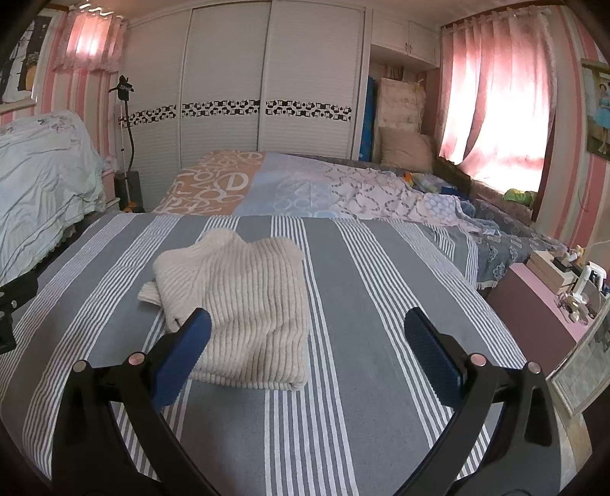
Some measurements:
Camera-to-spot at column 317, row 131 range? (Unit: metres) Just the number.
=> 2.28
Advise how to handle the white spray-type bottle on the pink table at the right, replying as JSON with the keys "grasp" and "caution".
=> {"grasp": "Grip it around the body and keep it upright.", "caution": "Avoid pressing the top and knocking over the items crowded around it."}
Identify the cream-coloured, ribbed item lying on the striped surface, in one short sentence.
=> It is a knitted garment, probably a sweater, loosely folded.
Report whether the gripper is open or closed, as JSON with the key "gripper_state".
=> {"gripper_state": "open"}
